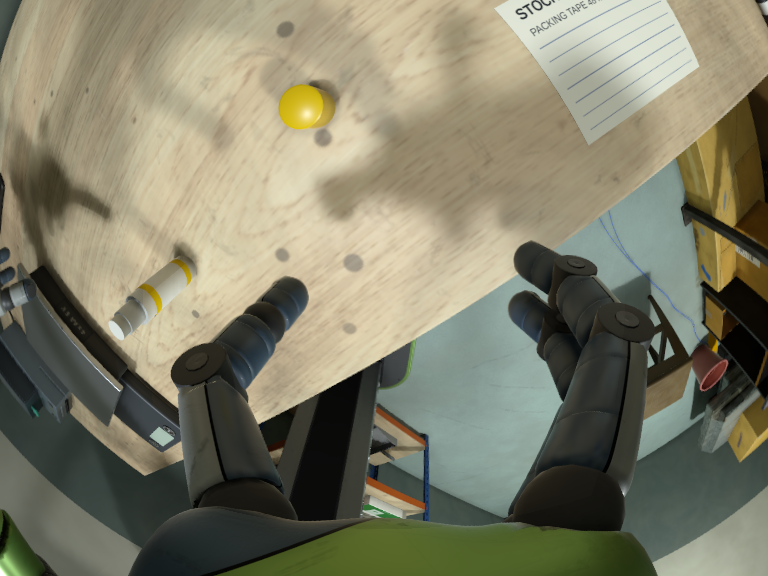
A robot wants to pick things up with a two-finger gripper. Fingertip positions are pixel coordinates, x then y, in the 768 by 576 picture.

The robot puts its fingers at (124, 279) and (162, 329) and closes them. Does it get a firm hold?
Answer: Yes

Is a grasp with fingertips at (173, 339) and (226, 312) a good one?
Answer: No

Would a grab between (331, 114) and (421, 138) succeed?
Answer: No

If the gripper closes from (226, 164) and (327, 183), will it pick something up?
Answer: No

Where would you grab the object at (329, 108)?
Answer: [[306, 145], [321, 70]]

